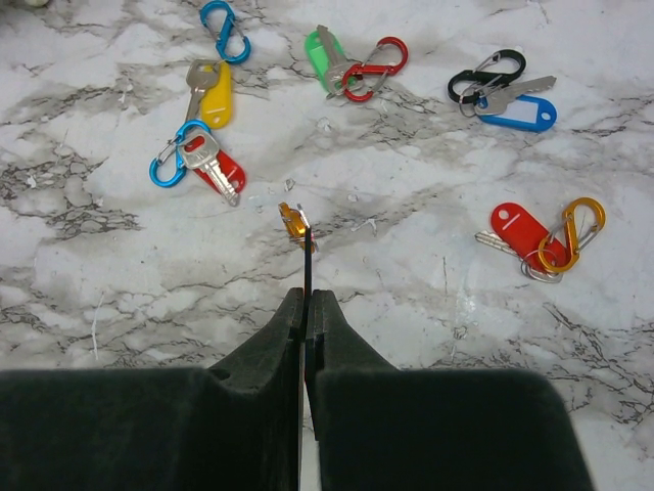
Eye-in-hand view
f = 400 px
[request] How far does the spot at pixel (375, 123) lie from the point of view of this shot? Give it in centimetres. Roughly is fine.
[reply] 26 centimetres
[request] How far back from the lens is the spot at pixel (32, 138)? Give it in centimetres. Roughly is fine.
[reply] 28 centimetres
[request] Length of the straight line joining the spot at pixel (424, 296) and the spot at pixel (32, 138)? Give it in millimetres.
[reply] 293 millimetres
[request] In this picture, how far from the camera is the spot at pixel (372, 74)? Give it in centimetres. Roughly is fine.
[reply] 26 centimetres
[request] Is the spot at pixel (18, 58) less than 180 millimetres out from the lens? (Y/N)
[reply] N
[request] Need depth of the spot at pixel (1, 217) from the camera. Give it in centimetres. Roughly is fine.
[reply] 28 centimetres
